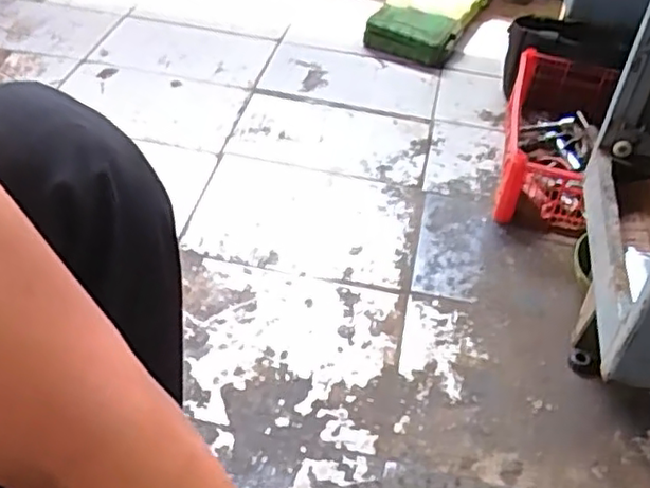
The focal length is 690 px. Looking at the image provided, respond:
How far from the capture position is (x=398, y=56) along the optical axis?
1.63 meters

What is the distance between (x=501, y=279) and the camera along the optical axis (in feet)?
3.79

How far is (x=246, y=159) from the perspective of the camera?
1.36m

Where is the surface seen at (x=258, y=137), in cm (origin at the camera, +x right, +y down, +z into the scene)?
(-13.6, -22.1, 141.8)

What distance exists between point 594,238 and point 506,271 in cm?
24.4

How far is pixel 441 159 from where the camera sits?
1.38 m

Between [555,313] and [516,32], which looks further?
[516,32]

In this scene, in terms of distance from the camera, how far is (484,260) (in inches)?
46.52

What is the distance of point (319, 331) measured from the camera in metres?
1.05

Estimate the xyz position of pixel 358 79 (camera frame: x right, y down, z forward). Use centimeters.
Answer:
(7.6, -37.3, 154.9)

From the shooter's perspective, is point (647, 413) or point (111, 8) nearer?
point (647, 413)

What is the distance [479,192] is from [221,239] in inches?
19.62

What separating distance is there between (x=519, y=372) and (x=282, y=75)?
2.864 ft

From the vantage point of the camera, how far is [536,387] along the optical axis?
100.6 cm

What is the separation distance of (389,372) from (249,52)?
922 millimetres

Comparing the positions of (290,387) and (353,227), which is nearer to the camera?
(290,387)

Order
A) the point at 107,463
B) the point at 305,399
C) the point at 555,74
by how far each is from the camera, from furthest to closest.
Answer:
1. the point at 555,74
2. the point at 305,399
3. the point at 107,463

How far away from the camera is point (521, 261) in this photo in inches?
47.08

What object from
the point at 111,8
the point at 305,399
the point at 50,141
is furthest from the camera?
the point at 111,8

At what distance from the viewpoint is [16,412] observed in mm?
243

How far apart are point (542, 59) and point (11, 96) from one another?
1.29 meters

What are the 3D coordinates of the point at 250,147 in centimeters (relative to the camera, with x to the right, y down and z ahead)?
(-15.3, -19.8, 140.7)

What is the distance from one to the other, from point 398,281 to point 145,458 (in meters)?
0.90
